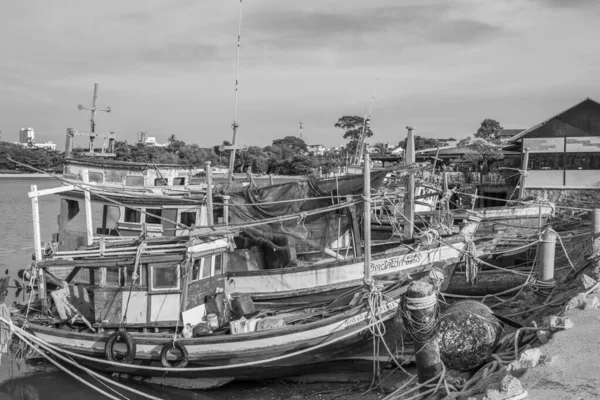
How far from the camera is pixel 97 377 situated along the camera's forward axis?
1130cm

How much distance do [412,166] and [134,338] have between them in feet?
22.7

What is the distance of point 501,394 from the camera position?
485 cm

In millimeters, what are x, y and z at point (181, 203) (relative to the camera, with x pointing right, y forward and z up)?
(-3230, 15016, -95)

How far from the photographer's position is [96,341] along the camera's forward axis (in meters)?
11.0

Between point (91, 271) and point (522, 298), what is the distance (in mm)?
10409

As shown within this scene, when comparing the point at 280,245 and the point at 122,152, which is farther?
the point at 122,152

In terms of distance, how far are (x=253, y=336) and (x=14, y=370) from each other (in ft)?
22.7

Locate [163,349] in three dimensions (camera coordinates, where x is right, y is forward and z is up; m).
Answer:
(-2.62, 10.57, -2.87)

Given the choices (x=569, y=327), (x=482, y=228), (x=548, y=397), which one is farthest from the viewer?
(x=482, y=228)

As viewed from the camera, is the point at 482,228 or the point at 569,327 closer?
the point at 569,327

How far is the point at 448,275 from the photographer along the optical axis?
1466cm

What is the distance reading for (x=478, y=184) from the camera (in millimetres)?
36125

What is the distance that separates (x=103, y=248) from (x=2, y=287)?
3123 millimetres

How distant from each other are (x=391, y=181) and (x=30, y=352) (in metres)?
14.0

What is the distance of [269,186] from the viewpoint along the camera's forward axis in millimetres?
14914

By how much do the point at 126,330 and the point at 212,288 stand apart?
188cm

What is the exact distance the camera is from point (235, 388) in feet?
37.2

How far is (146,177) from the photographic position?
18.2 m

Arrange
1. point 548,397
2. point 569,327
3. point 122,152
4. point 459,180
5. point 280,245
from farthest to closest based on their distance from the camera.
point 122,152, point 459,180, point 280,245, point 569,327, point 548,397

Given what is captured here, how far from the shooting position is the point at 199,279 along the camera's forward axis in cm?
1124

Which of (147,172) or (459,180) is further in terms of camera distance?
(459,180)

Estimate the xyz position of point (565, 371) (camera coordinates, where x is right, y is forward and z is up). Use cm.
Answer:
(269, 559, -174)
